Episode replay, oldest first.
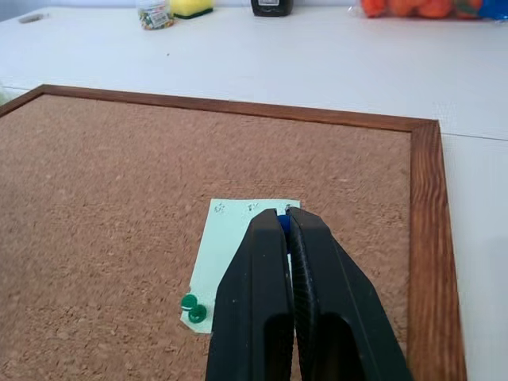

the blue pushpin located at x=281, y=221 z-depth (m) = 0.092
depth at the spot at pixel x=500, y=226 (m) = 0.165
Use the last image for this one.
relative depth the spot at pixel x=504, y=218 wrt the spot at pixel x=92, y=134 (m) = -0.080
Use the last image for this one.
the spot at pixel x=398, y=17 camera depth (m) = 0.459
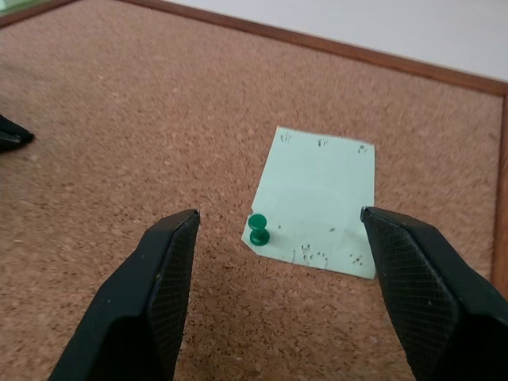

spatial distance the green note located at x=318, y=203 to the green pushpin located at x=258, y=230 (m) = 0.033
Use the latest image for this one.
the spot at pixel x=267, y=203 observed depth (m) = 0.131
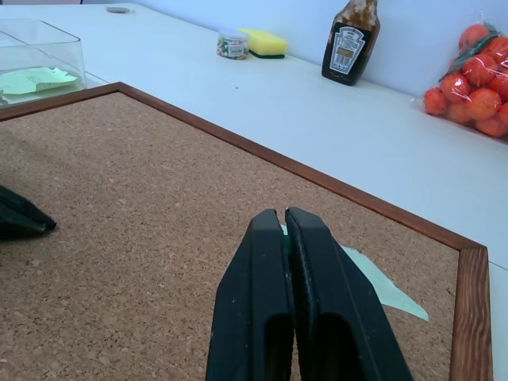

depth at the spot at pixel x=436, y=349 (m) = 0.154
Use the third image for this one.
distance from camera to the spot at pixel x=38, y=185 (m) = 0.201
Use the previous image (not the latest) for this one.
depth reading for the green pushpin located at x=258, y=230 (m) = 0.111
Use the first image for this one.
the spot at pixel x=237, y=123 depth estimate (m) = 0.240
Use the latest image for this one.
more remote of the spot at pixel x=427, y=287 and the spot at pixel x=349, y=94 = spot at pixel x=349, y=94
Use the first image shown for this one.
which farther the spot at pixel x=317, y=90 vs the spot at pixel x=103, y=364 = spot at pixel x=317, y=90
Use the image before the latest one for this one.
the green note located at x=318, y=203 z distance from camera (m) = 0.131
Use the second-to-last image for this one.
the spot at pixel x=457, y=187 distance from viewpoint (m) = 0.139
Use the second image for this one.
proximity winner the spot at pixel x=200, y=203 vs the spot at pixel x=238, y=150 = spot at pixel x=200, y=203
